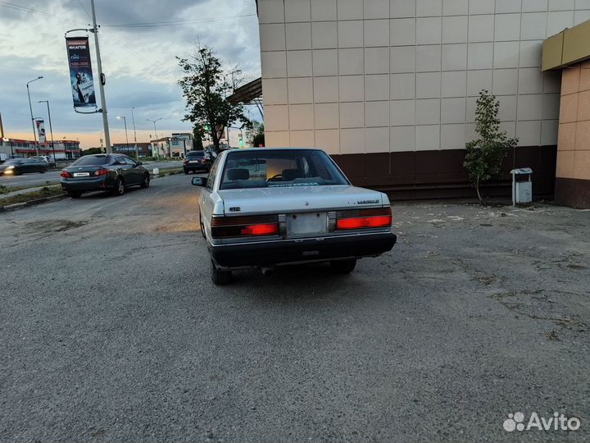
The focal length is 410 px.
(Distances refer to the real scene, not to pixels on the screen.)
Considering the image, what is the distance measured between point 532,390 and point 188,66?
22838 mm

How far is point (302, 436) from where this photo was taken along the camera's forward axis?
2266mm

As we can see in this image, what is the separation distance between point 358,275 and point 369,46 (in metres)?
7.82

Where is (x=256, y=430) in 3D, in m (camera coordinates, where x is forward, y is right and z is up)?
(2.32, -0.22, -1.19)

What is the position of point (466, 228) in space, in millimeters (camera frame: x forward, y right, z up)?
(7980, 3369, -137)

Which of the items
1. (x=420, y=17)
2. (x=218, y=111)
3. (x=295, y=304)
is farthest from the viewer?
(x=218, y=111)

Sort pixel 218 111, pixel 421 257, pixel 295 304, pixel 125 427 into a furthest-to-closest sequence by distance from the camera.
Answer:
pixel 218 111 → pixel 421 257 → pixel 295 304 → pixel 125 427

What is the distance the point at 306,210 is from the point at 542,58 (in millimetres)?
10128

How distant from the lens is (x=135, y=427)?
2.38 metres

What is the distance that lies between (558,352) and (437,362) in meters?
0.95

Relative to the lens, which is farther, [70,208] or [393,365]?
[70,208]

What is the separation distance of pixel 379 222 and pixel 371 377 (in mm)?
1731

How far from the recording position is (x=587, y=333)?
11.1 feet

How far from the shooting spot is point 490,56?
35.3 ft

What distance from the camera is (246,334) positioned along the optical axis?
11.7ft

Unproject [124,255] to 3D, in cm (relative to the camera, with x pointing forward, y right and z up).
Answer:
(653, -274, -55)

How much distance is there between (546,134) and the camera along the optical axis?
10969 millimetres

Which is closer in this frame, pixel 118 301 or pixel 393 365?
pixel 393 365

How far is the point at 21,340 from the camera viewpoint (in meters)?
3.51

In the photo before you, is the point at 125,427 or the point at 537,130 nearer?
the point at 125,427

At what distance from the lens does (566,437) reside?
220 centimetres

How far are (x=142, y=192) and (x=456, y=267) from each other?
1324cm

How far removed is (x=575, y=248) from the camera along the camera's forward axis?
20.2 ft
